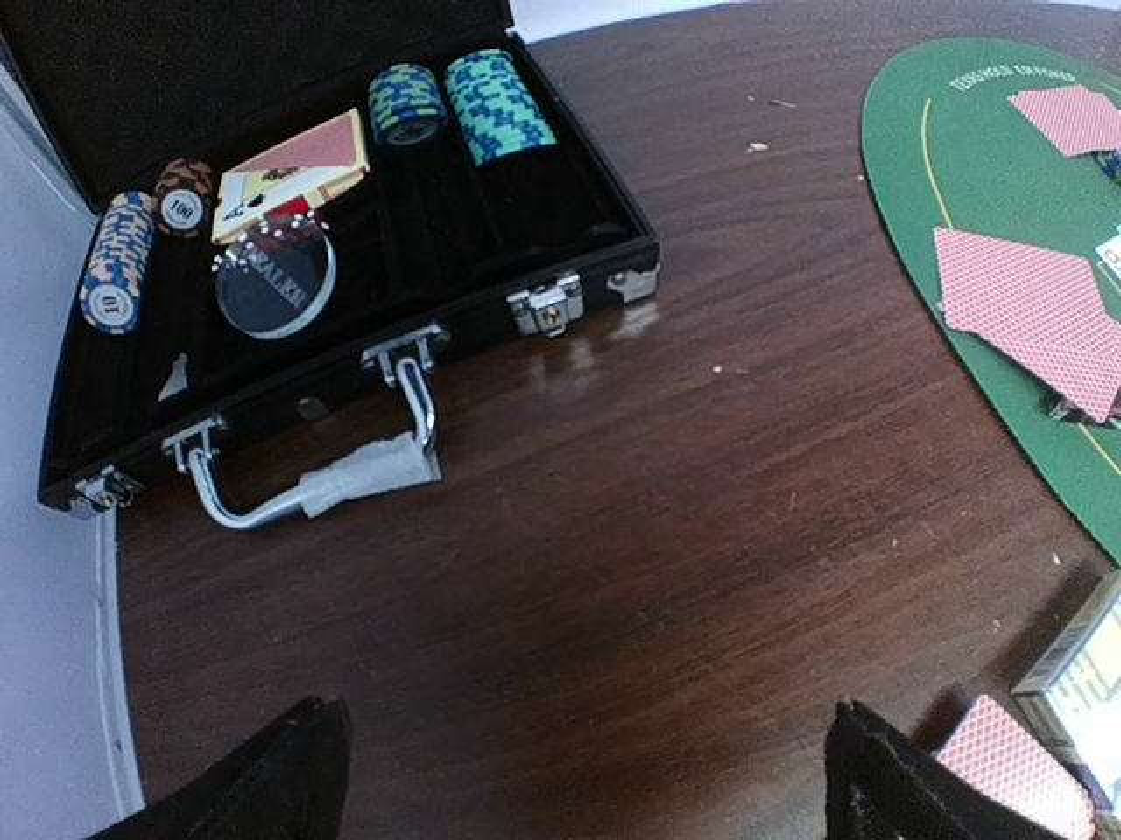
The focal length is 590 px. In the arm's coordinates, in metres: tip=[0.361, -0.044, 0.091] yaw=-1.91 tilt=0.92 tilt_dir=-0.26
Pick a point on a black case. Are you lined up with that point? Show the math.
Black case: at (137, 86)
Where the gripper would land if lowered straight down: (612, 735)
Error right in the picture ≈ -0.265 m
Error up in the picture ≈ 0.302 m
Picture right, in the arm's axes = (cos(yaw), sin(yaw)) = (cos(-1.91), sin(-1.91)) = (-0.333, -0.943)
Picture up, in the arm's axes = (-sin(yaw), cos(yaw)) = (0.943, -0.333)
Move = error right * picture right + error up * picture up = -0.265 * (-0.333, -0.943) + 0.302 * (0.943, -0.333) = (0.373, 0.149) m
New position = tip + move = (0.361, -0.044) + (0.373, 0.149) = (0.734, 0.105) m
Distance to move = sqrt(0.373^2 + 0.149^2) = 0.402 m
Lined up (within 0.02 m)? 0.402 >= 0.02, so no
